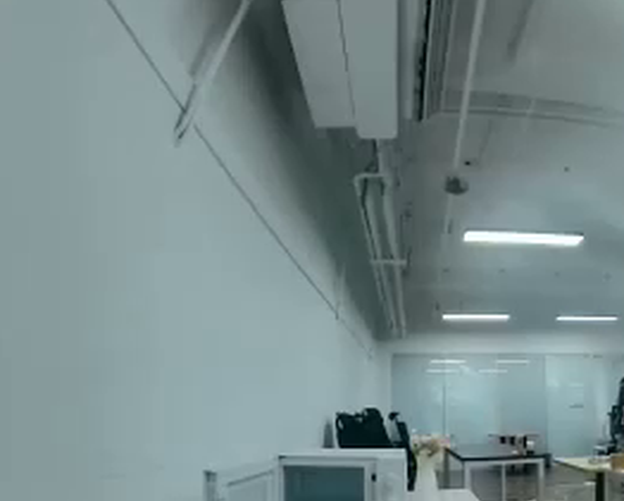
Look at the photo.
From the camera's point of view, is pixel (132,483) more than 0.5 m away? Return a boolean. true
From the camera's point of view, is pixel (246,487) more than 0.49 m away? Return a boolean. true
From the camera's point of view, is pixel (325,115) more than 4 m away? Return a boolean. false
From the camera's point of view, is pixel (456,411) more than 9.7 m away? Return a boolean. false
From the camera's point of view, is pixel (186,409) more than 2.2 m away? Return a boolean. false
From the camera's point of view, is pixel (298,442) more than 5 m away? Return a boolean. false
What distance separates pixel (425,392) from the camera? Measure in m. 5.19
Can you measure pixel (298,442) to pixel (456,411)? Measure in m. 3.74
